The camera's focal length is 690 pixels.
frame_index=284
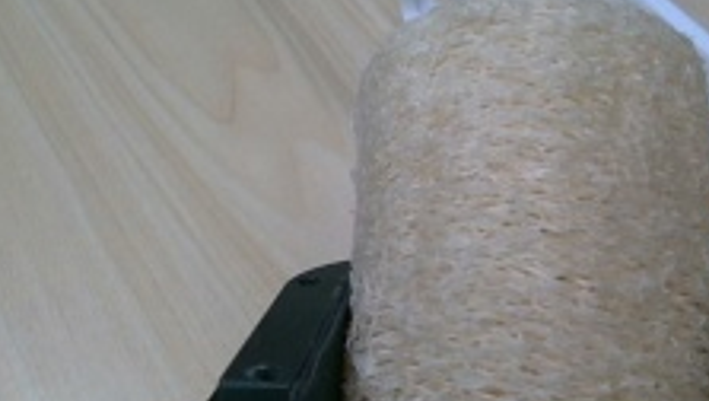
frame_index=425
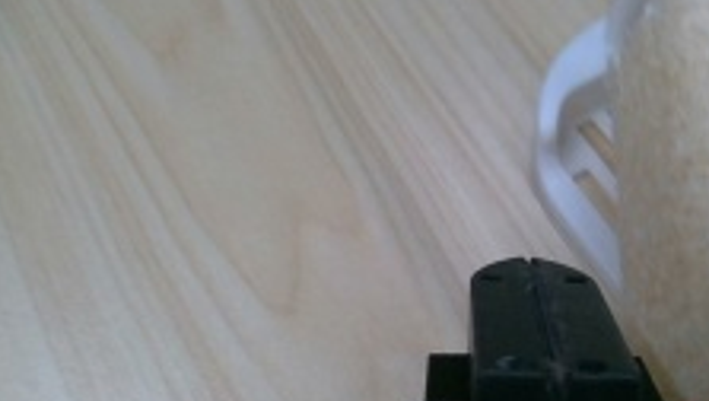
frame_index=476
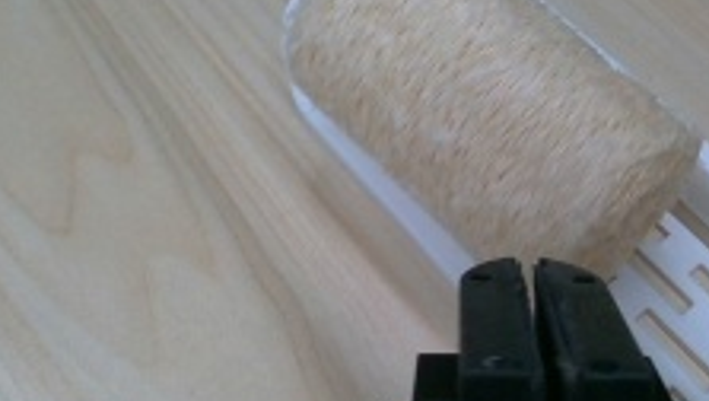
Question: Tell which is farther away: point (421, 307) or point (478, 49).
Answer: point (421, 307)

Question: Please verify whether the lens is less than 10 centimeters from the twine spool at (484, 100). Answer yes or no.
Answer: No.

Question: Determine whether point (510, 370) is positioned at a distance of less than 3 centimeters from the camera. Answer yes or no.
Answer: No.

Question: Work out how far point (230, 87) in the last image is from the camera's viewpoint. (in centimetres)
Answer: 19.4

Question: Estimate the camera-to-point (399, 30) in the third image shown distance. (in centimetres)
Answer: 13.8

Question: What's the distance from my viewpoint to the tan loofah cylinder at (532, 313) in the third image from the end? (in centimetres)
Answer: 6.0

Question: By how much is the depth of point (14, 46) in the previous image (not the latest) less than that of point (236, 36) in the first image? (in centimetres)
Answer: 3.8

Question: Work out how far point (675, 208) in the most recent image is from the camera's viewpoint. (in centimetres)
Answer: 16.0

